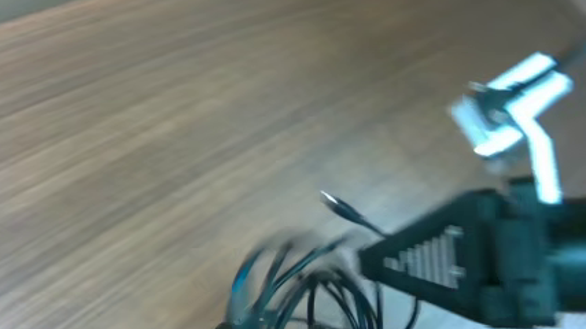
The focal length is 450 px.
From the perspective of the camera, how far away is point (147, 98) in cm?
42.2

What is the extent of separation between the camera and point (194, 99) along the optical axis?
437mm

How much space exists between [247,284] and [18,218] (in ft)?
0.619

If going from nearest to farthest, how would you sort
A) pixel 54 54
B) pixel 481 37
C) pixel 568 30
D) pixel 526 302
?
pixel 526 302
pixel 54 54
pixel 481 37
pixel 568 30

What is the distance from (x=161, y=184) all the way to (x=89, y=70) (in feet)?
0.442

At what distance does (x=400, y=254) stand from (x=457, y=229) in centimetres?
4.3

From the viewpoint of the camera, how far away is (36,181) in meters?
0.354

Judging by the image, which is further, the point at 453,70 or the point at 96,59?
the point at 453,70

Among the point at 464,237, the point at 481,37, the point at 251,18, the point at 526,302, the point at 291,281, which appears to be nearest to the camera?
the point at 526,302

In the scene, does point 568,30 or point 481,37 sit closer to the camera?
point 481,37

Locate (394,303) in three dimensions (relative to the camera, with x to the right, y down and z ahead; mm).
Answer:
(91, 126, 398)

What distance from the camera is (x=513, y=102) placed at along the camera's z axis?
9.28 inches

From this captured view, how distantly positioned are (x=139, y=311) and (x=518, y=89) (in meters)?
0.295

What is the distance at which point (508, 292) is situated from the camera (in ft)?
0.619

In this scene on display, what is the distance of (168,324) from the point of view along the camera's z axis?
0.333 meters

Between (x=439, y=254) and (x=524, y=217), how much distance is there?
47 mm

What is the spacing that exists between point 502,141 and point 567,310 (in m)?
0.087

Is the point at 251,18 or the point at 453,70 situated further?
the point at 453,70

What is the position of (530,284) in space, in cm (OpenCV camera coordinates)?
(9.8, 5.0, 18.3)

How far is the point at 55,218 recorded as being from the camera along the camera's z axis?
0.345 meters

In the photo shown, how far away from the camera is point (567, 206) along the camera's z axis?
8.33 inches

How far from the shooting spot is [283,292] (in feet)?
1.219

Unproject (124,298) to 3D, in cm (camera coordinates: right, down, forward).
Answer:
(-13.0, 10.3, 33.2)
